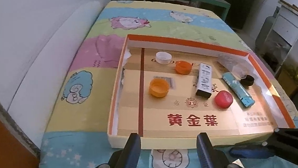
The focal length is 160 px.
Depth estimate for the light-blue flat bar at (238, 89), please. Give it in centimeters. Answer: 28.1
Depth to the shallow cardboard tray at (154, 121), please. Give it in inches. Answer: 8.4
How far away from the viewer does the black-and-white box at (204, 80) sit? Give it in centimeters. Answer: 27.1
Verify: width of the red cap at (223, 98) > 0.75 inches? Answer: Yes
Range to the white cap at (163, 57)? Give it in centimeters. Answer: 30.2
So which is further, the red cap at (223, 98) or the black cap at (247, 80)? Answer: black cap
